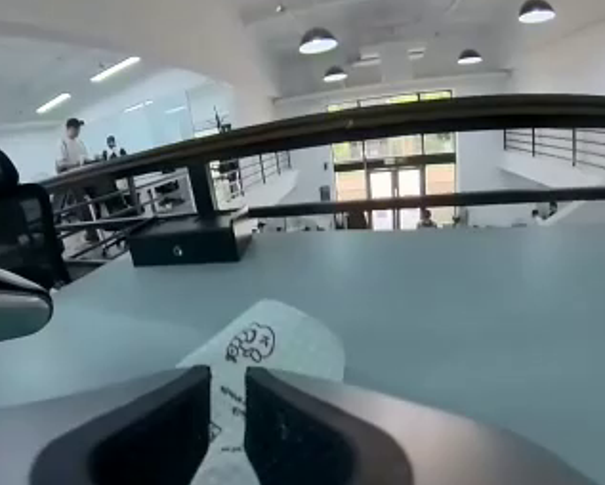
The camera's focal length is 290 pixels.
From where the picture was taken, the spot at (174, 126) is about 468 centimetres away.
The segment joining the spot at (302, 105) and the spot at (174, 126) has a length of 303 centimetres.
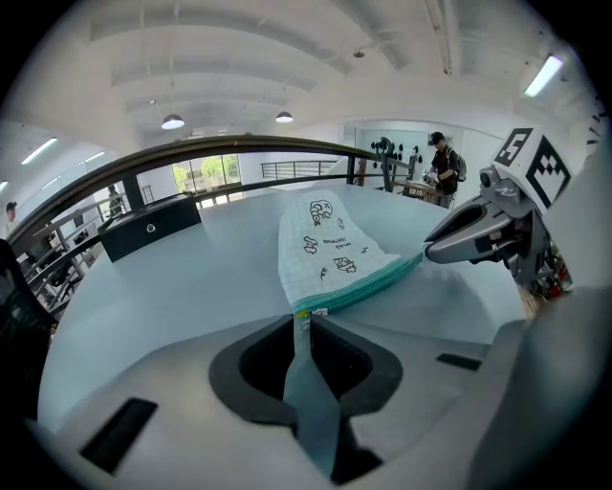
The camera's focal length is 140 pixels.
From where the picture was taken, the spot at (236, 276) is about 18 centimetres away.
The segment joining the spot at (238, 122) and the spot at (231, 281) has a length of 687 centimetres.
